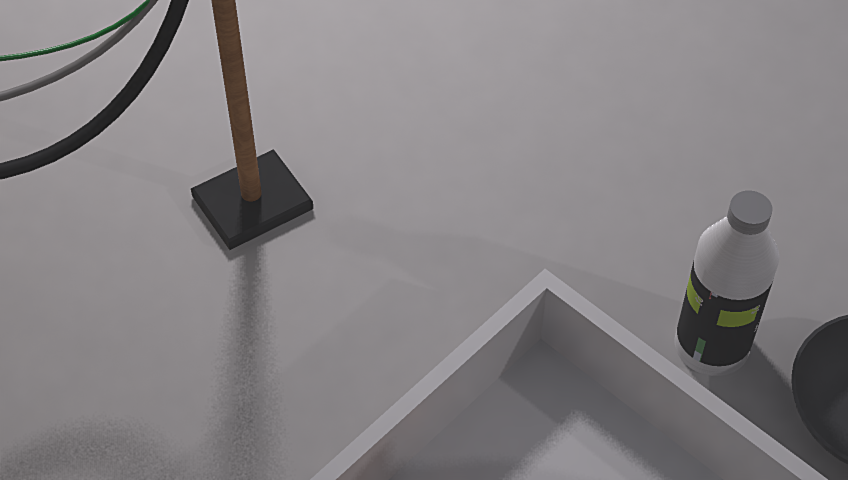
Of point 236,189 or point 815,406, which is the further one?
point 236,189

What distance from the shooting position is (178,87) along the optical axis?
1394 millimetres

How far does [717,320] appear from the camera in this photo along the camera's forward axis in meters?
1.151

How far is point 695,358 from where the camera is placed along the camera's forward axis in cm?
120.3

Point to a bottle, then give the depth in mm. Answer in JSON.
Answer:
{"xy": [728, 288], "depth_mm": 1117}

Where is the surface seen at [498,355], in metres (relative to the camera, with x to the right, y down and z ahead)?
(0.058, 0.089, 1.178)

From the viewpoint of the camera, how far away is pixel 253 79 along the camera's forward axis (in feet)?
4.594

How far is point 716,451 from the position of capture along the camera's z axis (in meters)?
1.137

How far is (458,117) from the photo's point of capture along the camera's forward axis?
1373 mm

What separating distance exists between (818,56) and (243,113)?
1.827 ft

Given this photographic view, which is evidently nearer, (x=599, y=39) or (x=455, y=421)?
(x=455, y=421)

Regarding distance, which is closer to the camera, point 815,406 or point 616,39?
point 815,406

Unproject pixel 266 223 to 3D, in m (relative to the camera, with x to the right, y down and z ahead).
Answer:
(-0.133, -0.014, 1.286)

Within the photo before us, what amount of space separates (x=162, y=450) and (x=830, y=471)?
1.679ft

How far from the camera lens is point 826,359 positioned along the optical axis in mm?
1204

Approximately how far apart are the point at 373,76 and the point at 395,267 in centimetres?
21.7

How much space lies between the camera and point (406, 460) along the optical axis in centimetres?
115.9

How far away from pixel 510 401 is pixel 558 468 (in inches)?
2.68
